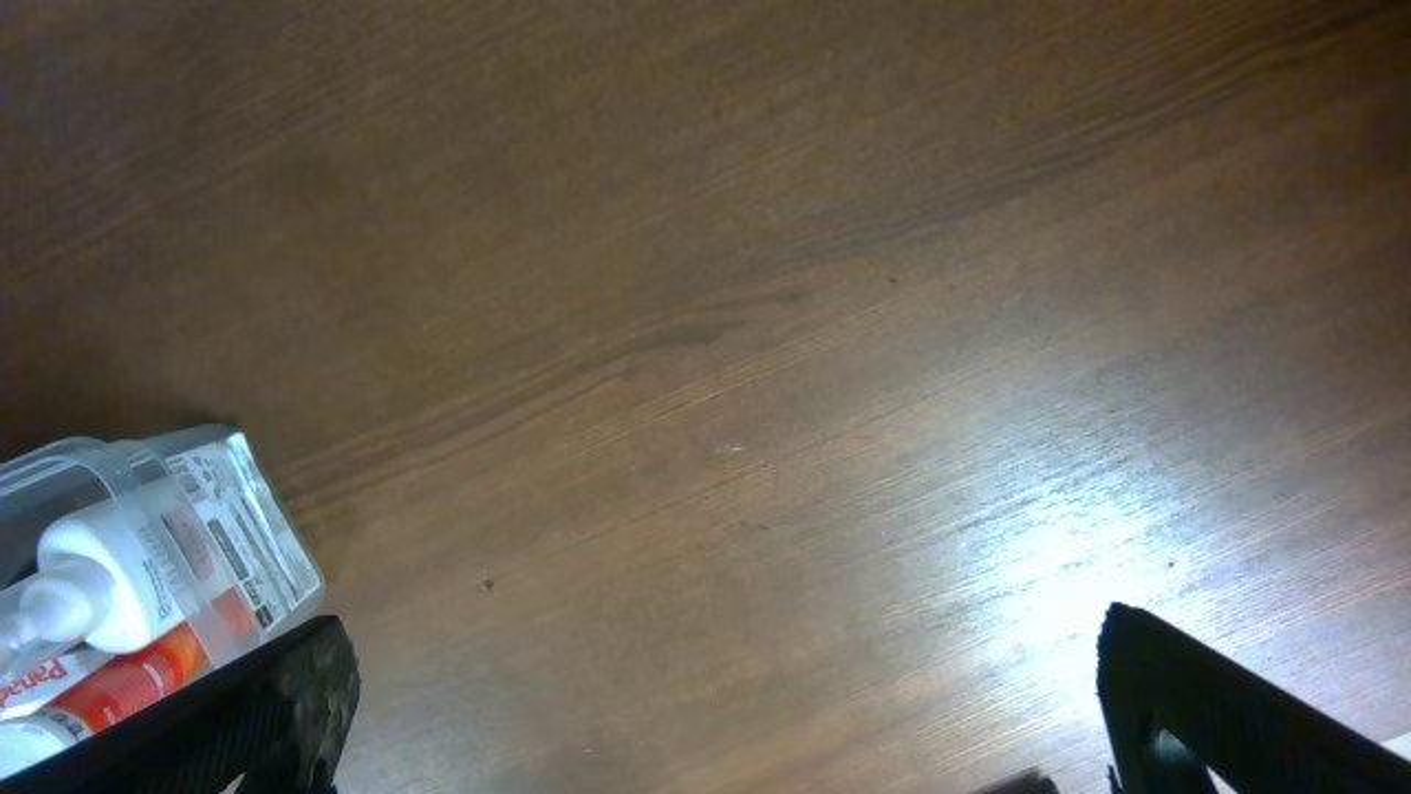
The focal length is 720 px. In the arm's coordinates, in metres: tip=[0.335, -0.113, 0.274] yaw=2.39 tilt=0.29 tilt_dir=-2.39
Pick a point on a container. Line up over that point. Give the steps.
Container: at (210, 519)
Spot straight below the gripper: (692, 383)
Error right in the picture ~ -0.220 m
Error up in the picture ~ -0.056 m
Picture right, in the arm's axes = (cos(yaw), sin(yaw)) = (cos(2.39), sin(2.39)) = (-0.731, 0.683)
Picture up, in the arm's axes = (-sin(yaw), cos(yaw)) = (-0.683, -0.731)
Move = error right * picture right + error up * picture up = -0.220 * (-0.731, 0.683) + (-0.056) * (-0.683, -0.731) = (0.199, -0.109) m
Target = tip + move = (0.335, -0.113) + (0.199, -0.109) = (0.534, -0.222) m
Length of the move = sqrt(0.199**2 + (-0.109)**2) = 0.227 m
Already lined up (within 0.02 m)? 0.227 >= 0.02, so no
